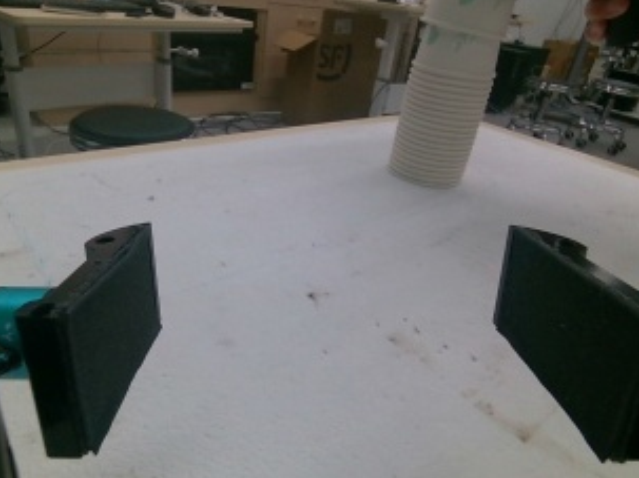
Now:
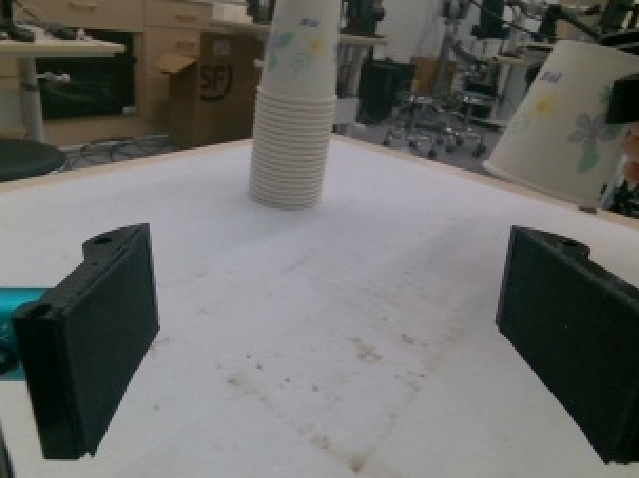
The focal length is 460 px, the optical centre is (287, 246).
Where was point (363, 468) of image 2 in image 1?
[531, 439]
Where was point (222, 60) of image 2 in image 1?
[342, 38]
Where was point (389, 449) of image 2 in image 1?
[554, 427]
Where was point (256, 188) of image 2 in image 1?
[398, 163]
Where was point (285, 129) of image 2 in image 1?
[438, 105]
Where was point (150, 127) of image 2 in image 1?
[264, 103]
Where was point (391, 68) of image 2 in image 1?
[520, 51]
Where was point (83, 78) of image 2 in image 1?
[208, 54]
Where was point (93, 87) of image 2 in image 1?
[216, 62]
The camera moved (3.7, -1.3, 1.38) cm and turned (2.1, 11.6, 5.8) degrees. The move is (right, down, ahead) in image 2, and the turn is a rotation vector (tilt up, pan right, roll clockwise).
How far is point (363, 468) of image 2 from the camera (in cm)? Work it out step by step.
Match in image 1: (531, 439)
Lens distortion: small
Corrected for the turn = (531, 439) rotated by (-2.1, -11.6, -5.8) degrees = (442, 422)
Parallax in x = 442 − 363 = 79 px
Pixels from centre = 442 − 287 = 155 px
Depth = (focal length × move right − pixels from centre × move ahead) / parallax = (460 × 3.7 − 155 × 1.38) / 79 = (1702 − 213.9) / 79 = 1488.1 / 79 = 18.8 cm
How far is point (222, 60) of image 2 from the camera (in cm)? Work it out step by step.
Match in image 1: (342, 38)
Lens distortion: small
Corrected for the turn = (342, 38) rotated by (-2.1, -11.6, -5.8) degrees = (228, 58)
Parallax in x = 228 − 222 = 6 px, too small to triangulate
Estimated depth ≈ 257.3 cm
